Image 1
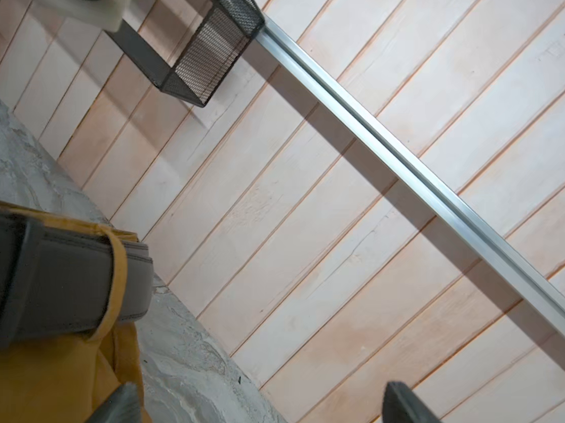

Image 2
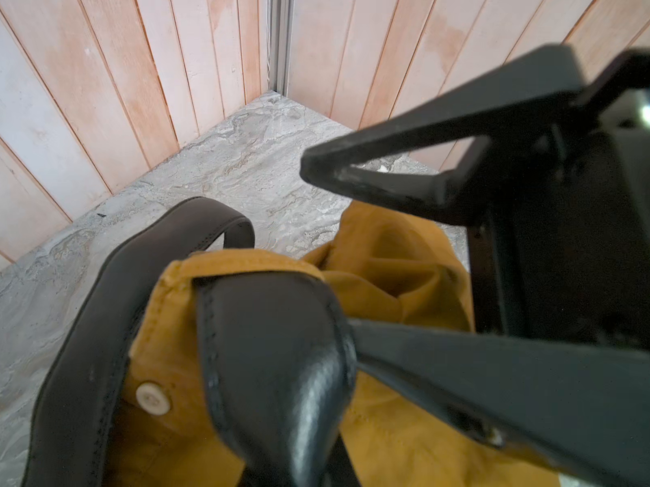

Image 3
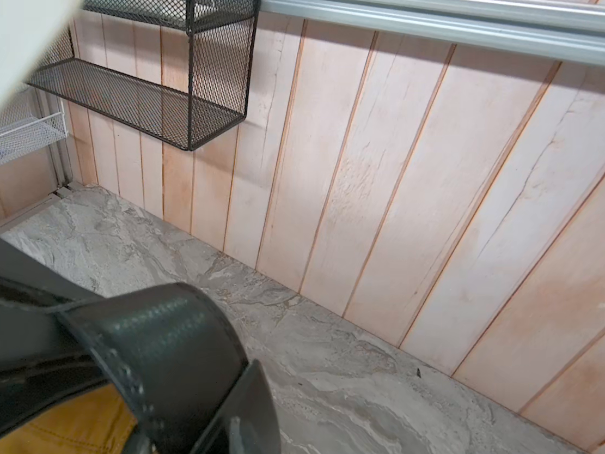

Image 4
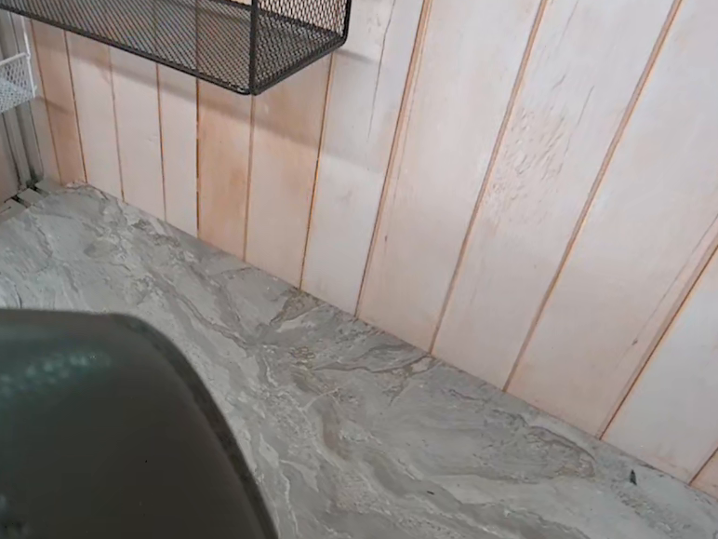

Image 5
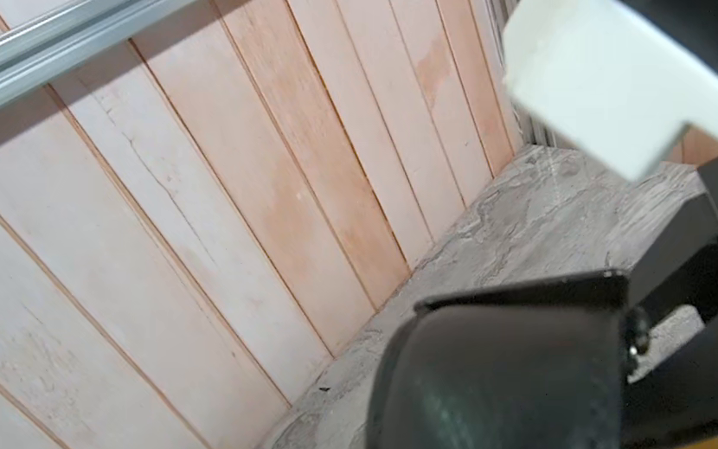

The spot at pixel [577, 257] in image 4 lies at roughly 51.2 centimeters from the camera.
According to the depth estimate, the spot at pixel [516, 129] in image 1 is 42.9 centimeters from the camera.
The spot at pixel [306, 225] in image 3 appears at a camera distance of 53.7 centimeters.
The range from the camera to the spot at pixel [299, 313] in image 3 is 55.8 centimeters.
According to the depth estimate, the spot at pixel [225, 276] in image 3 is 58.2 centimeters from the camera.
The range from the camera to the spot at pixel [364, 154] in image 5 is 61.9 centimeters.
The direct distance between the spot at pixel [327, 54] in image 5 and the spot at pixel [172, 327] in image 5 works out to 26.7 centimeters.
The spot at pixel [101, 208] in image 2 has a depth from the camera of 35.6 centimeters.
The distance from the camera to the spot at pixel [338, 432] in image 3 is 44.0 centimeters.
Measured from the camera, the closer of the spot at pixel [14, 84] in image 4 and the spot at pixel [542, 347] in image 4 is the spot at pixel [542, 347] in image 4.
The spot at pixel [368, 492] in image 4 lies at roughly 48.0 centimeters from the camera.
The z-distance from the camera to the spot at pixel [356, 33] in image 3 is 40.7 centimeters.
